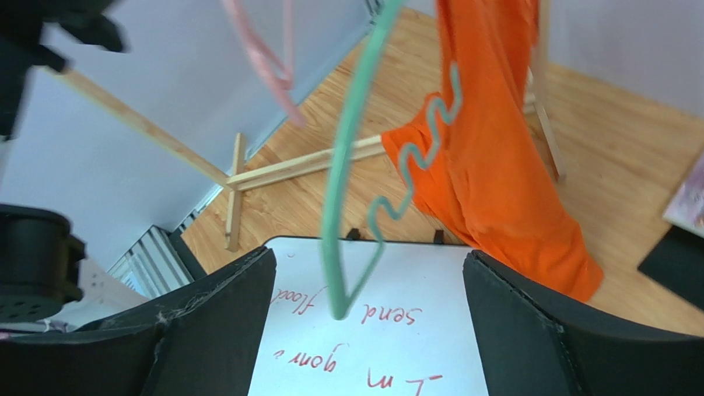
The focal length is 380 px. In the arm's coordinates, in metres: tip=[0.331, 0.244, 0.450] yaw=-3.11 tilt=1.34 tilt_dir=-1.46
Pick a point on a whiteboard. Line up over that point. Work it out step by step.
Whiteboard: at (385, 363)
Where the gripper would land: (471, 350)
Gap right in the image ≈ -0.079 m
Gap up in the image ≈ -0.024 m
Image right, in the arm's axes = (cos(yaw), sin(yaw)) = (cos(-3.11), sin(-3.11)) = (-1.000, -0.032)
Image up, in the arm's axes = (-sin(yaw), cos(yaw)) = (0.032, -1.000)
Move = gap right * image right + gap up * image up = -0.079 * (-1.000, -0.032) + (-0.024) * (0.032, -1.000) = (0.078, 0.027) m
Goal = tip + move = (0.331, 0.244) + (0.078, 0.027) = (0.409, 0.271) m
Distance to move = sqrt(0.078^2 + 0.027^2) = 0.083 m
Lined up before the move (within 0.02 m)? 0.083 >= 0.02, so no
